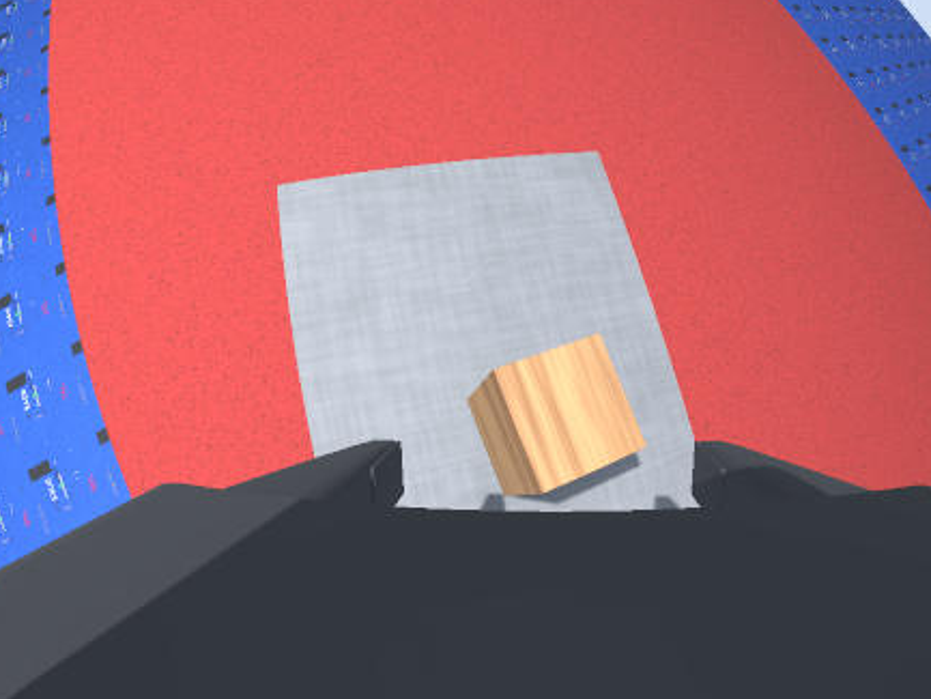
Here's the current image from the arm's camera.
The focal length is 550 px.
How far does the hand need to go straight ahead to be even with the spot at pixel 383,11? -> 28.8 cm
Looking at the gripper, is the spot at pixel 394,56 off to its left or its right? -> left
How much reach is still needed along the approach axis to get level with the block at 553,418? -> 11.6 cm
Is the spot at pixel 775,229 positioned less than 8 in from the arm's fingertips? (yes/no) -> no
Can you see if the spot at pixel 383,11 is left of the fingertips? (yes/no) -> yes
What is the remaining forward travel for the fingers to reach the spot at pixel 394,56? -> 27.1 cm
